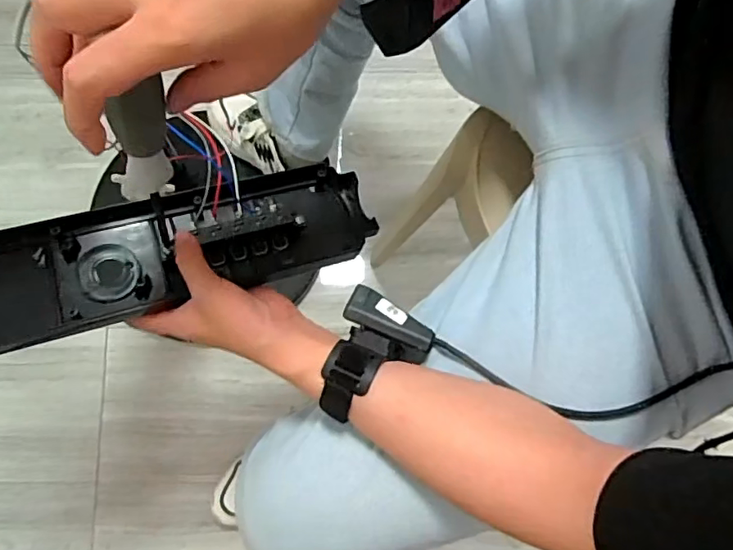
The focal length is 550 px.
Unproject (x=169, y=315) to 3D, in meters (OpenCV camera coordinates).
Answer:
(-0.150, 0.030, 0.408)

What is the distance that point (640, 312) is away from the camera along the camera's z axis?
15.99 inches

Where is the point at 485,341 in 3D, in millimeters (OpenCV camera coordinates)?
(87, 49, 420)

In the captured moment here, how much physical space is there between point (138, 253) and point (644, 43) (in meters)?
0.420

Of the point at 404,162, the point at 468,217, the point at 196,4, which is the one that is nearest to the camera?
the point at 196,4

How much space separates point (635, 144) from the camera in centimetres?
41.4

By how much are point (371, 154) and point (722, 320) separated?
726mm

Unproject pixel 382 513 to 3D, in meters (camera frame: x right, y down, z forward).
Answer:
(0.010, 0.169, 0.394)

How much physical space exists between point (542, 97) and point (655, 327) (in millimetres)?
192

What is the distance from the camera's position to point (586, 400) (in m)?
0.397

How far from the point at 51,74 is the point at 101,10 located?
43mm

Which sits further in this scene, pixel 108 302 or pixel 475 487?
pixel 108 302

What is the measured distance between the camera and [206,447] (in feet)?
2.927

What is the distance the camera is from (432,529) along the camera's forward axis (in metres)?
0.404

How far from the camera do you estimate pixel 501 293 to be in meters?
0.440

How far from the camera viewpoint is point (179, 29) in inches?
8.58

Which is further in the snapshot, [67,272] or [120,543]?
[120,543]

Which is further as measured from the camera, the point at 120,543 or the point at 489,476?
the point at 120,543

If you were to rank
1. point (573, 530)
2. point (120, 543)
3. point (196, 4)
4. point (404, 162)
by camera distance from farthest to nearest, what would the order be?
1. point (404, 162)
2. point (120, 543)
3. point (573, 530)
4. point (196, 4)

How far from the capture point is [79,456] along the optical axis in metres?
0.883

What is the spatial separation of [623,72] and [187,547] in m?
0.869

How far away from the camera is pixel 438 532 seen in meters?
0.405

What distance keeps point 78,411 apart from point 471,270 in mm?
819
